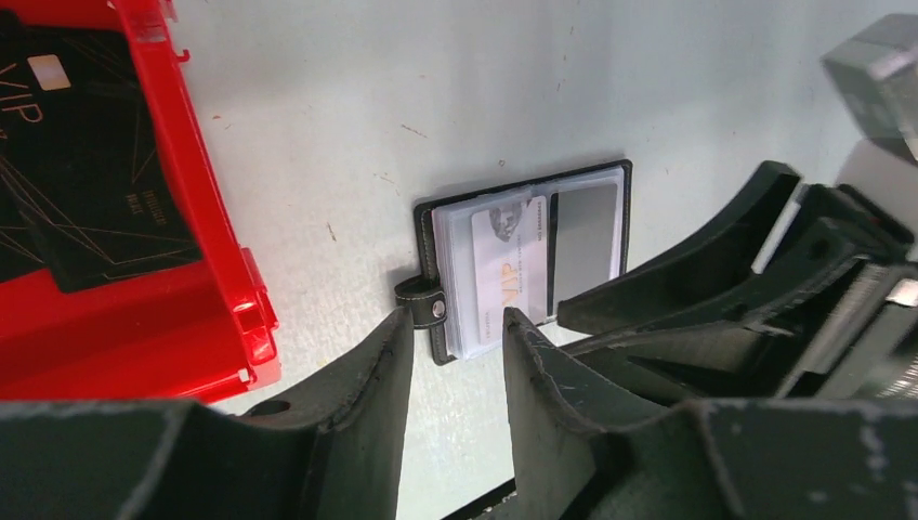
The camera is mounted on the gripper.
Q: Report the depth value at the black VIP credit card near (81, 172). (in inches) Tell me briefly.
A: Roughly 6.9 in.
Q: Moving forward 5.7 in along where it's aimed, does the hand stay short of the pale credit card near (508, 226)? Reply YES or NO.
A: NO
Q: For alignment with the black VIP credit card near (81, 172), is a left correction of the hand required? Reply YES or NO.
A: YES
Q: Work out how far left or right the pale credit card near (508, 226) is from the claw. (in inches) Tell me briefly.
A: I'd say 1.2 in right.
